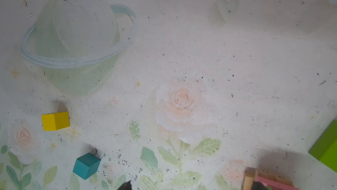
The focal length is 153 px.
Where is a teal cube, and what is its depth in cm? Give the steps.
Pixel: (86, 165)
Endpoints: (76, 159), (96, 171)
Size in the image = √((96 − 76)² + (171 − 159)²) = 23 px
Real size ≈ 4.3 cm
Distance = focal length × real size / size in the image = 153 × 4.3 / 23 = 28.6 cm
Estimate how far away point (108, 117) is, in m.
0.306
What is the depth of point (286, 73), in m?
0.241
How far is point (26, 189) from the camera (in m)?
0.367
